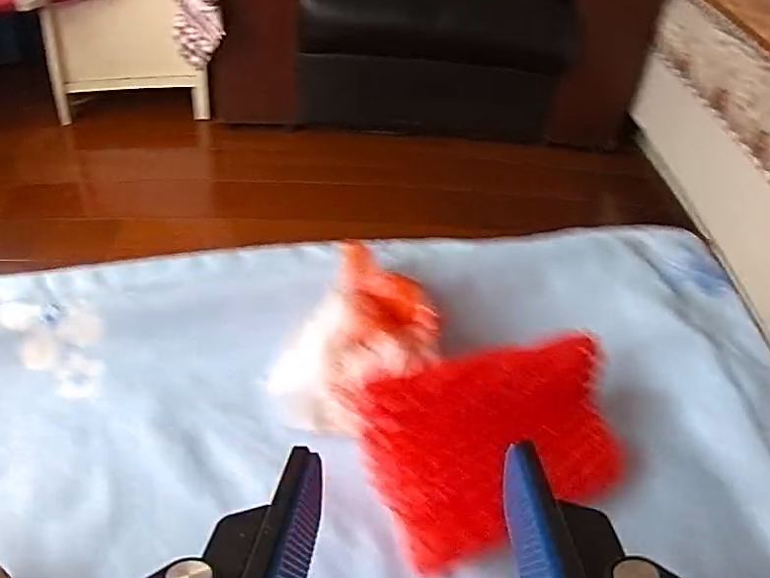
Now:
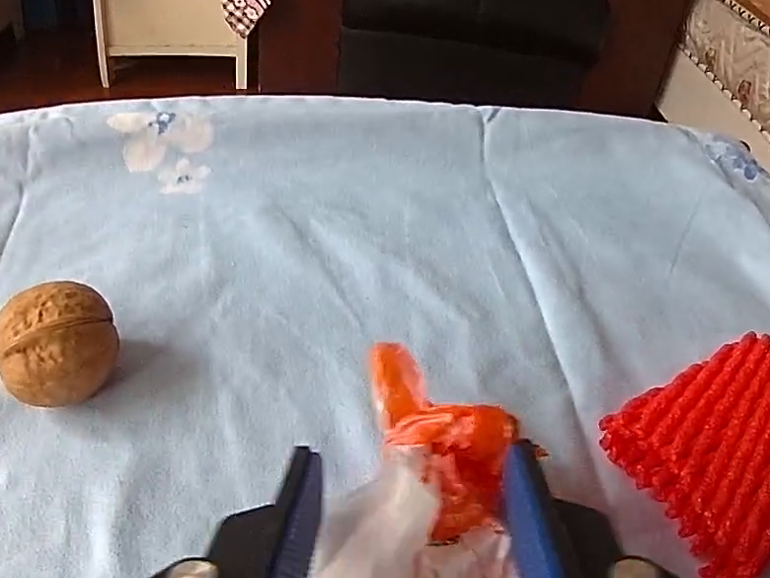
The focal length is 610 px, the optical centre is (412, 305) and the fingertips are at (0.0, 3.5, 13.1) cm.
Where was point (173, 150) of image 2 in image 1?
[66, 346]
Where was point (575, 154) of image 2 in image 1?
[506, 300]
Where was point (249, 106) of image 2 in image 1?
[140, 285]
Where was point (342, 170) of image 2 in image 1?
[238, 357]
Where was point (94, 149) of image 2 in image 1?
out of view
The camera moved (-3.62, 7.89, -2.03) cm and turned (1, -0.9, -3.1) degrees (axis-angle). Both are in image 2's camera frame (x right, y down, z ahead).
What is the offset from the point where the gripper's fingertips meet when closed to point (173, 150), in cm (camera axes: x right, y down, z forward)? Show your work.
Match in image 1: (66, 346)
Lens distortion: too large to triangulate
Depth ≈ 24.1 cm
Right of the camera ≈ -10.2 cm
Down from the camera ≈ -6.6 cm
Offset = (right, down, depth) − fingertips = (-10.2, -6.6, 24.1) − (0.0, 3.5, 13.1) = (-10.2, -10.1, 11.0) cm
Between the fingers? no
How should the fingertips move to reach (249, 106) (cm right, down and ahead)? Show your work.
Match in image 1: (140, 285)
Lens distortion: large, but it mostly cancels out here
With the camera's turn undone = (140, 285) rotated by (-1, 0.9, 3.1) degrees = (153, 281)
Parallax in y = 281 − 106 = 175 px
Pixels from centre = 281 − 305 = -24 px
Depth = (focal length × move down − pixels from centre × move ahead) / parallax = (610 × 7.89 − (-24) × (-2.03)) / 175 = (4812.9 − 48.72) / 175 = 4764.18 / 175 = 27.2 cm
Right of the camera ≈ -7.8 cm
Down from the camera ≈ -9.5 cm
Offset = (right, down, depth) − fingertips = (-7.8, -9.5, 27.2) − (0.0, 3.5, 13.1) = (-7.8, -13.0, 14.1) cm
Between the fingers? no
